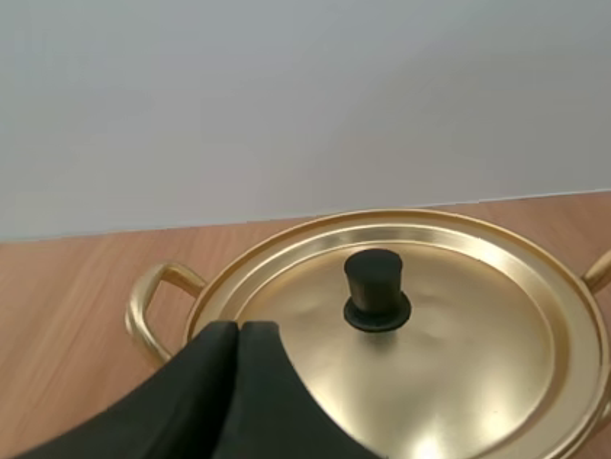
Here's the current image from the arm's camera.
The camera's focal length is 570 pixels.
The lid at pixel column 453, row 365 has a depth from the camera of 20.6 cm.
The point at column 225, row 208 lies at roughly 44.3 cm from the camera.
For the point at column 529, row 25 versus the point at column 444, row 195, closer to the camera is the point at column 529, row 25.
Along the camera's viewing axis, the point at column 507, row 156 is 41.2 cm out.
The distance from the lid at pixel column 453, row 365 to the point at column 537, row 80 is 25.2 cm.
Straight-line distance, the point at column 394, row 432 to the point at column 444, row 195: 27.2 cm.
